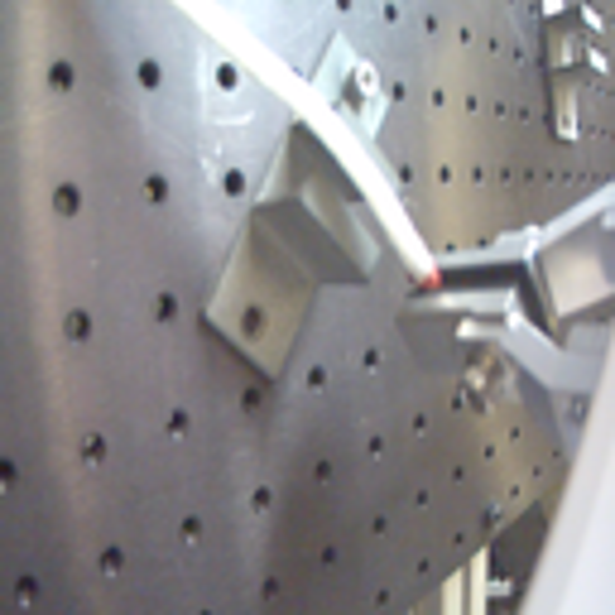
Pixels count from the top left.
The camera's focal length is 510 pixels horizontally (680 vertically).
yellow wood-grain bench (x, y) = Not in the image
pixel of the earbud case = No earbud case in view
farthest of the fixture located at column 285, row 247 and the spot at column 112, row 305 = The fixture located at column 285, row 247
